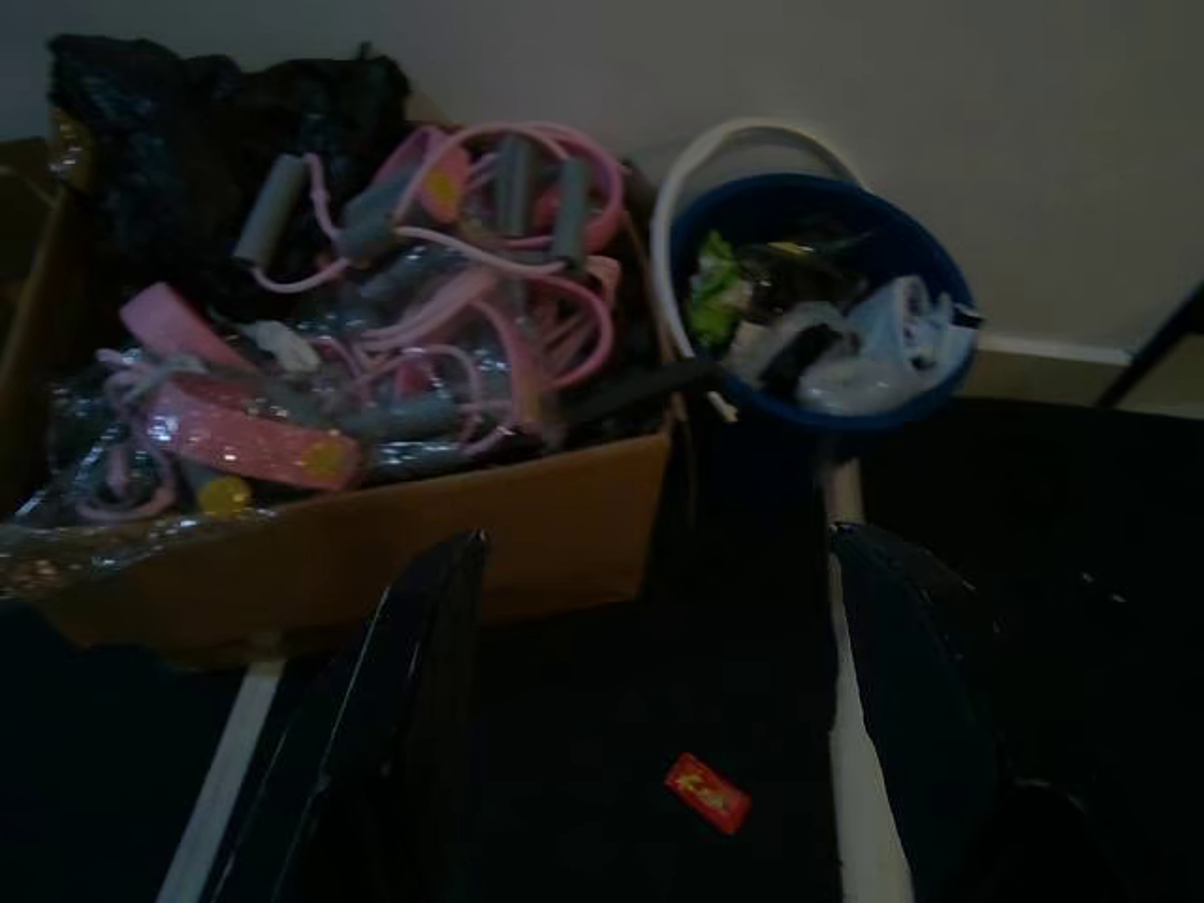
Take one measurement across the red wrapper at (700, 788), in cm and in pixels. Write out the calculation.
Real size ~ 8.4 cm
Edge pixels: (672, 768), (744, 820)
Size in the image = sqrt((744 - 672)**2 + (820 - 768)**2) = 89 px
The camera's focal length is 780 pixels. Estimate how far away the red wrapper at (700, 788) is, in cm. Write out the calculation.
Depth = focal length * real size / size in the image = 780 * 8.4 / 89 = 73.6 cm
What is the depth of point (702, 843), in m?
0.755
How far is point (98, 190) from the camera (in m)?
0.698
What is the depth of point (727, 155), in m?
0.799
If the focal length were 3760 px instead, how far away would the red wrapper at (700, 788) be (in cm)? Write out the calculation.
Depth = focal length * real size / size in the image = 3760 * 8.4 / 89 = 354.9 cm
